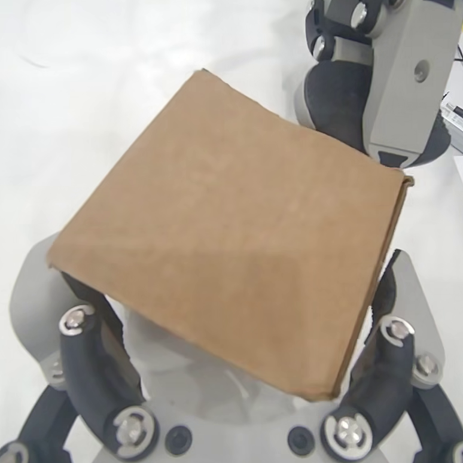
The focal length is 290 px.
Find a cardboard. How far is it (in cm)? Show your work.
Pixel: (241, 228)
Endpoints: (115, 165), (371, 296)
Size in pixels = √((371 − 115)² + (296 − 165)²) = 288 px
Physical size ≈ 8.4 cm
Distance from the camera = focal length × physical size / size in pixels = 290 × 8.4 / 288 = 8.5 cm
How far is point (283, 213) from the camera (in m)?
0.08
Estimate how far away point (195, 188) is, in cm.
8.3
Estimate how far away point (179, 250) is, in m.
0.07
